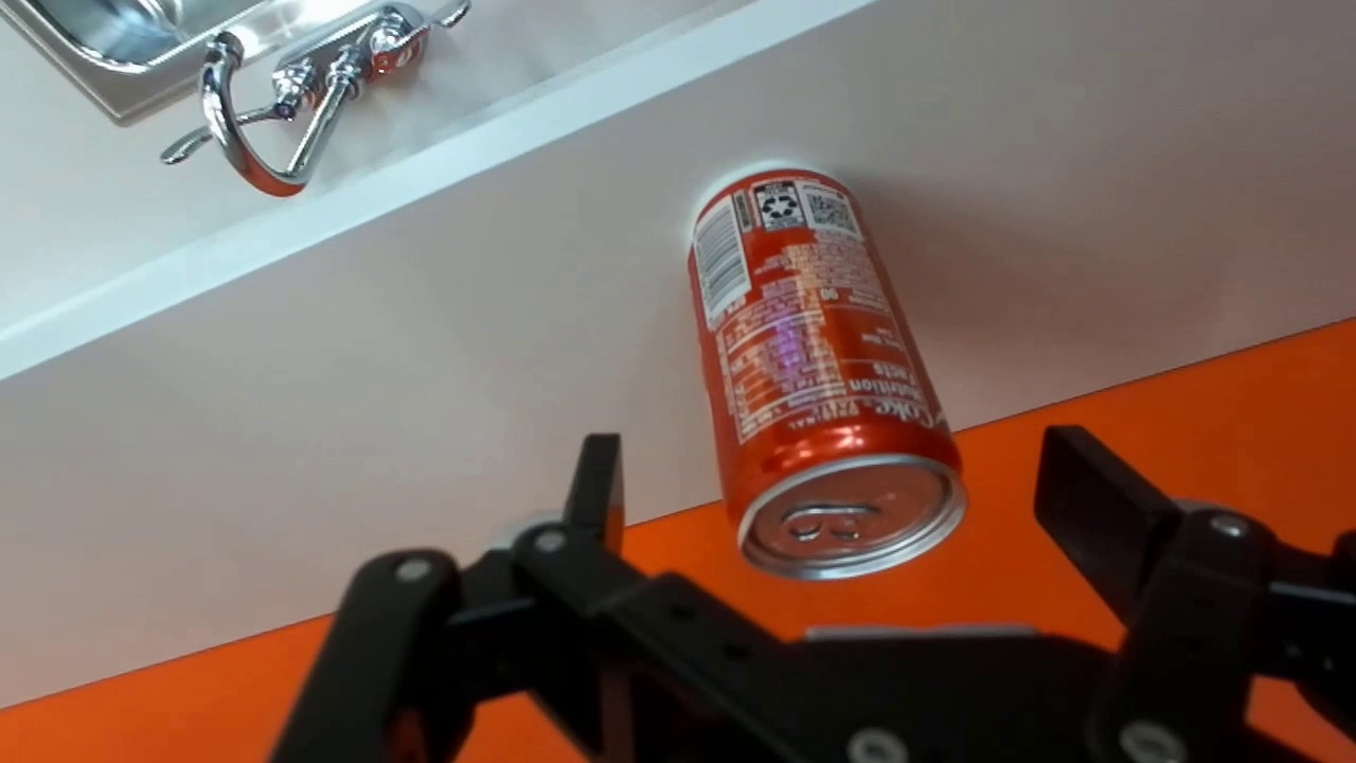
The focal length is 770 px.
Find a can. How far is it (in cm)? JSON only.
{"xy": [835, 446], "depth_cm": 15.8}
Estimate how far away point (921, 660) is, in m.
0.089
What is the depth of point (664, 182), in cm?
22.5
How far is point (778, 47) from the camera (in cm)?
19.8
